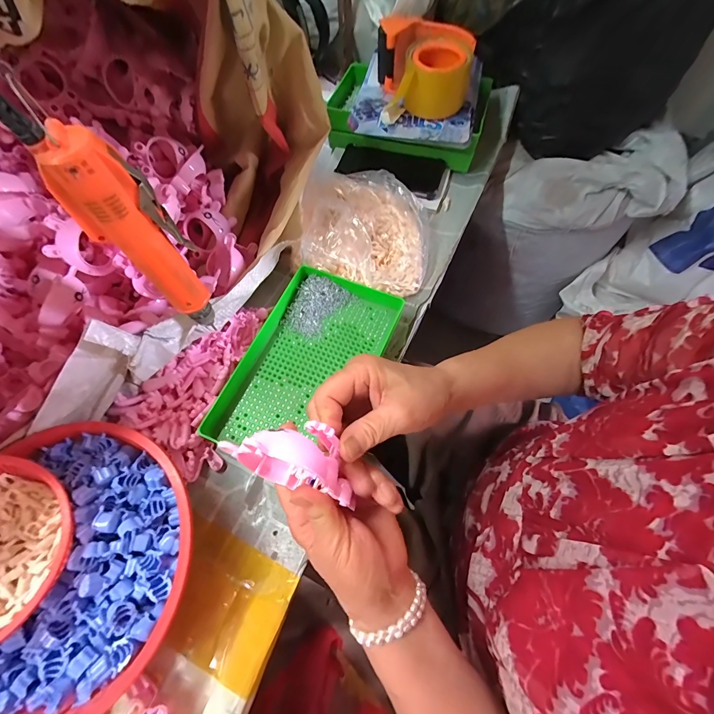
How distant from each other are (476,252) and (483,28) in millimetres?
361

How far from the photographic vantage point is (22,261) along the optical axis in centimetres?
40.9

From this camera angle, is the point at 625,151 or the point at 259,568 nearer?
the point at 259,568

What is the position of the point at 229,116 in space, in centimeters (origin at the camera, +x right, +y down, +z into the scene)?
(-16.7, -31.4, 44.9)

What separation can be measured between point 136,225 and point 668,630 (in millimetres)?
390

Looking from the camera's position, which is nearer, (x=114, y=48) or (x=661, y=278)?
(x=114, y=48)

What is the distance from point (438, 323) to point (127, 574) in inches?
41.36

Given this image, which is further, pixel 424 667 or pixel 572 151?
pixel 572 151

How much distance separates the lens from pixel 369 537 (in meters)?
0.246

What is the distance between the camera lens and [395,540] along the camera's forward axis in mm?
269

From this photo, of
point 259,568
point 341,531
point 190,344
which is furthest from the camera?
point 190,344

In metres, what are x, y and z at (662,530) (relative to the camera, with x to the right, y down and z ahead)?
(0.175, 0.099, 0.196)

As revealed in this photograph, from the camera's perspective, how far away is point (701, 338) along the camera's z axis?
0.800 feet

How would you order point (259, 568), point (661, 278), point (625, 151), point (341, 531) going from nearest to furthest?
1. point (341, 531)
2. point (259, 568)
3. point (625, 151)
4. point (661, 278)

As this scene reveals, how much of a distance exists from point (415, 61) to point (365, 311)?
0.320 meters

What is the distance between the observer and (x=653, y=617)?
0.595 ft

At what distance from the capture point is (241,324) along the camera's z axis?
1.400 feet

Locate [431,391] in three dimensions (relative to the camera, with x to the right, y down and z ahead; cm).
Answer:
(5.7, 2.6, 26.3)

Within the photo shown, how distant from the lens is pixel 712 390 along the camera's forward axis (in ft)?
0.711

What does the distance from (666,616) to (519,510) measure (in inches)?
5.58

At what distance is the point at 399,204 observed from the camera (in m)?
0.480

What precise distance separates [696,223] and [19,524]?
107.5 cm

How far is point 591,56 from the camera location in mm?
458
